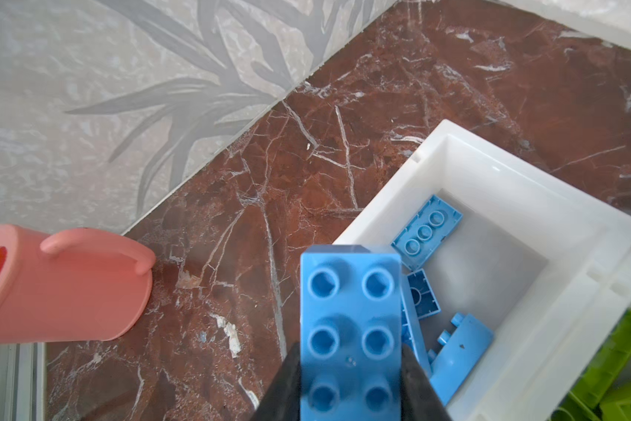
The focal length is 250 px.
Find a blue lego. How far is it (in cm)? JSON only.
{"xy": [349, 294], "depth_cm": 7.8}
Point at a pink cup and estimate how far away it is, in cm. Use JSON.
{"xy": [73, 283], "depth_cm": 23.8}
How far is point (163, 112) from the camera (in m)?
0.36
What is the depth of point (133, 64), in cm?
30.8
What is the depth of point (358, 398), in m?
0.08
